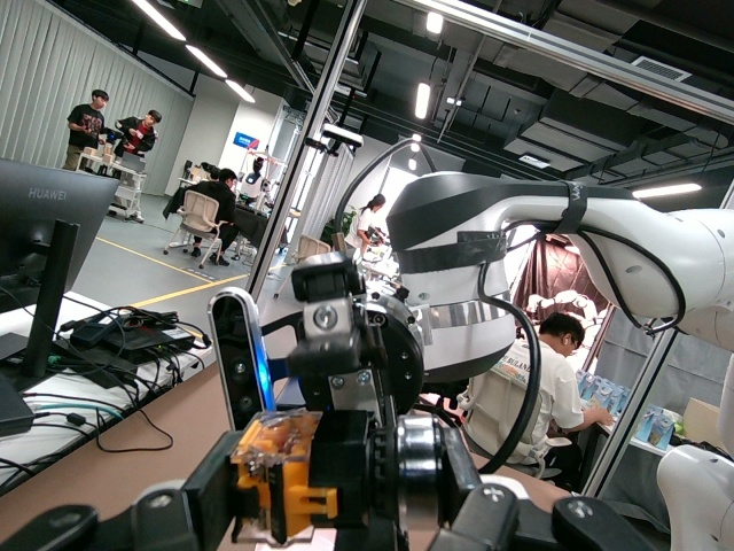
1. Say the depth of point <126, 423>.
871mm
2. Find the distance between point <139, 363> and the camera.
1068mm
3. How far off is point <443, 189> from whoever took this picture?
388mm
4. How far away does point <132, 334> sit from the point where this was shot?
1116mm
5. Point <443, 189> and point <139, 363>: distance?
963mm
